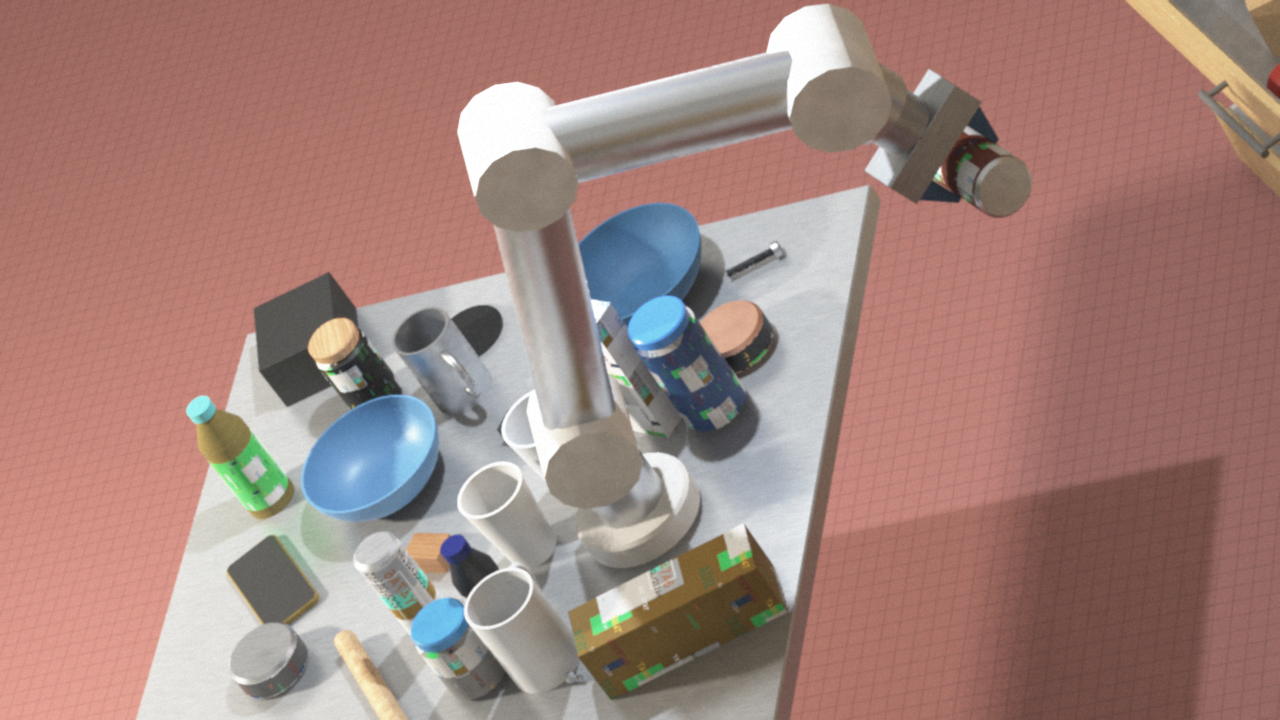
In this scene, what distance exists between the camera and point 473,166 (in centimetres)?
476.1

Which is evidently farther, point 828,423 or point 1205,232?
point 1205,232

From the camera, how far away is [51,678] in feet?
21.231

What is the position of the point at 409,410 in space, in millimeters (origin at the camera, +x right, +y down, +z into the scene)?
(-259, 57, 5377)

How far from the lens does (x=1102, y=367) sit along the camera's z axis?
5.907 metres

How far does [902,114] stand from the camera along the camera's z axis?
4.819 meters

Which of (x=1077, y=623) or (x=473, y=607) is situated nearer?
(x=473, y=607)

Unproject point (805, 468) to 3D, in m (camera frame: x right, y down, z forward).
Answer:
(0.175, 0.115, 5.060)

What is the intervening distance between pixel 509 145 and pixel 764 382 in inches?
22.68

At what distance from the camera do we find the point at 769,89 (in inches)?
187.61

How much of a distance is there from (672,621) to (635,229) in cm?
65.6

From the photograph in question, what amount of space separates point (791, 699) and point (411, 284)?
1.925m

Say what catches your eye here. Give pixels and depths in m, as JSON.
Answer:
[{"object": "box", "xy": [294, 334], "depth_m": 5.526}, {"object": "cup", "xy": [507, 514], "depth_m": 5.093}]

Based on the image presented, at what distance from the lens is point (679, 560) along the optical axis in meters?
4.942

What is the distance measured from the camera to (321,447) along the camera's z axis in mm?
5390

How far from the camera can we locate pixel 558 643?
4995 millimetres

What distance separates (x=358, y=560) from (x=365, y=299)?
165.0 cm
